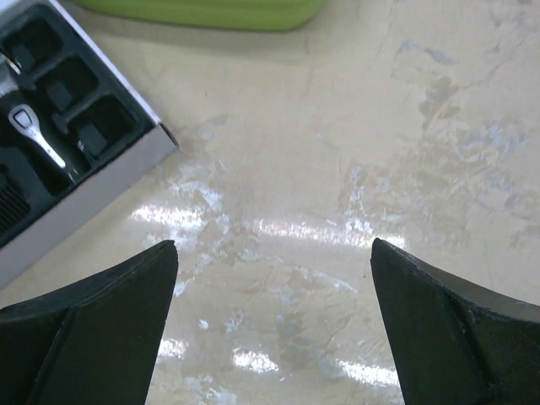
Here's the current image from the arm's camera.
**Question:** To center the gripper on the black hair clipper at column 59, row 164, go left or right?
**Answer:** Pretty sure it's left.

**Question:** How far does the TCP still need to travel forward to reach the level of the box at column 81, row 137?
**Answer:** Estimated 0.180 m.

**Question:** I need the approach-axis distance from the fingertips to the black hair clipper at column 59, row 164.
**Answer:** Close to 0.157 m.

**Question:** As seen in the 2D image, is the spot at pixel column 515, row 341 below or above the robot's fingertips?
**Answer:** In the 2D image, the spot at pixel column 515, row 341 is below the robot's fingertips.

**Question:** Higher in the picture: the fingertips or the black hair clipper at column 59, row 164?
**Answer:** The black hair clipper at column 59, row 164 is higher in the picture.

